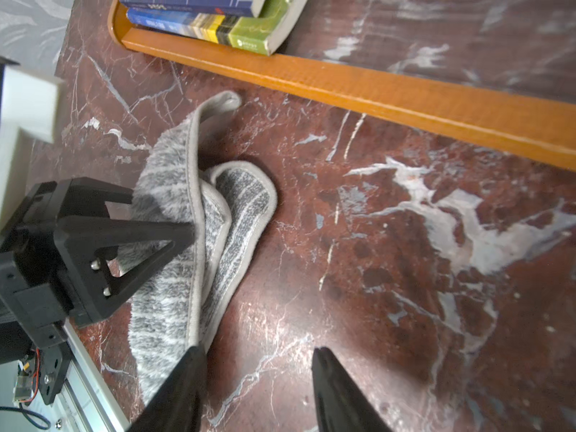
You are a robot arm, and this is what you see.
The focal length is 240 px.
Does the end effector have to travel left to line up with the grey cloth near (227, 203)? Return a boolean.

True

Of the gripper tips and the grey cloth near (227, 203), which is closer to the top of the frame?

The grey cloth near (227, 203) is closer to the top edge than the gripper tips.

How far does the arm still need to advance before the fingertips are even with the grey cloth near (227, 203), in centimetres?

Looks like 11 cm.

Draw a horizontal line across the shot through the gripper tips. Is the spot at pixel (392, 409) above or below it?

The spot at pixel (392, 409) appears below the gripper tips in the shot.

